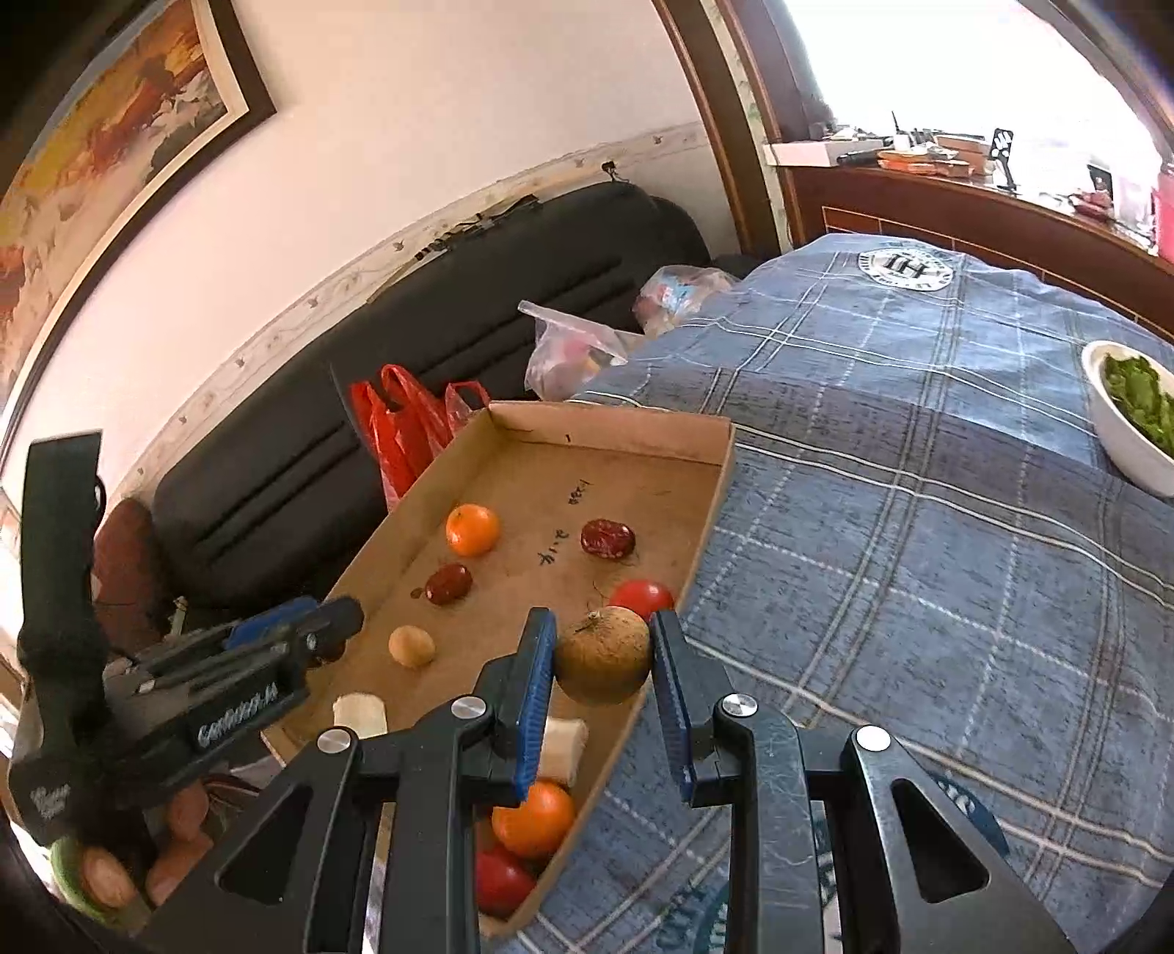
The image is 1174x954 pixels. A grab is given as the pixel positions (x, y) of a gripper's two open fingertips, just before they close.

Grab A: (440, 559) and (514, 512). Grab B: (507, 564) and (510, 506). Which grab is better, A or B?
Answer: A

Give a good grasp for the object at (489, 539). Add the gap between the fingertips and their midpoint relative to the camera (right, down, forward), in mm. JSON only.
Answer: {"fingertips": [[443, 543], [517, 531]], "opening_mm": 57, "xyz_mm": [-79, 22, 291]}

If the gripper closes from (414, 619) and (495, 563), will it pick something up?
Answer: Yes

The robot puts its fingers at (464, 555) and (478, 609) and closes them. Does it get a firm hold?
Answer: No

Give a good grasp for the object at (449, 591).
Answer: [[412, 619], [495, 559]]

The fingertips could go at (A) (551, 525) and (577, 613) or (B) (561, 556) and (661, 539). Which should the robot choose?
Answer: B

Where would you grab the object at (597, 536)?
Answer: [[577, 517], [649, 575]]

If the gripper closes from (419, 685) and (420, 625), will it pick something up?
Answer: Yes

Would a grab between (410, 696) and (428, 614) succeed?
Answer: Yes

